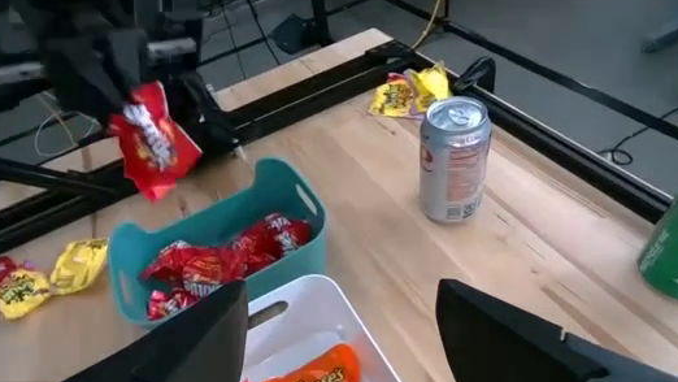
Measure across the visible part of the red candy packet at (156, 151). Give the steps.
Real size ≈ 6.3 cm
Opposite edges: (128, 104), (174, 182)
Apparent size = √((174 - 128)² + (182 - 104)²) = 91 px
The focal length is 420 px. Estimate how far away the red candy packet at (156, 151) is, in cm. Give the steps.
Depth = focal length · real size / apparent size = 420 · 6.3 / 91 = 29.1 cm
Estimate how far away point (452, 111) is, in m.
0.396
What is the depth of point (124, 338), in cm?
43.9
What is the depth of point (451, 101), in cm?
40.6
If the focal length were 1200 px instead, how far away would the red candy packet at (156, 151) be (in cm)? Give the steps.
Depth = focal length · real size / apparent size = 1200 · 6.3 / 91 = 83.1 cm
